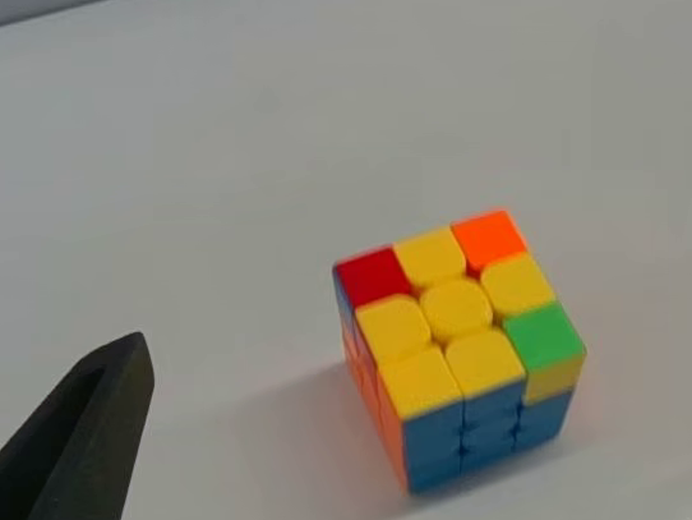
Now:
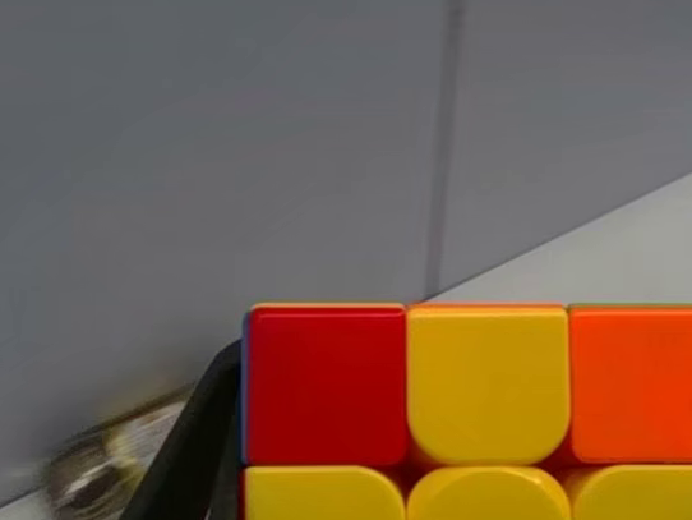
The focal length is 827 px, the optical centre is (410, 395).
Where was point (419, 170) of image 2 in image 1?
out of view
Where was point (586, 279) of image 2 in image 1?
out of view
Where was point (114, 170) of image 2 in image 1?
out of view
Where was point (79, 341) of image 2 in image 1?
out of view
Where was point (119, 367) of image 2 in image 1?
out of view
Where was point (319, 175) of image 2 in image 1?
out of view
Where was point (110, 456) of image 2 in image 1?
out of view
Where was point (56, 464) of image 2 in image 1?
out of view
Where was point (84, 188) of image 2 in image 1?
out of view
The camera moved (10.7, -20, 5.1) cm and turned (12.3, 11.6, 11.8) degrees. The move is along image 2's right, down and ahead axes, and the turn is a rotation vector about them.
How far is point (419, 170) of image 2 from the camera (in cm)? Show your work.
Match in image 1: out of view, so can't triangulate
Estimated depth ≈ 42.5 cm
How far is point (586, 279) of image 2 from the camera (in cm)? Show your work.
Match in image 1: out of view, so can't triangulate
Estimated depth ≈ 52.1 cm
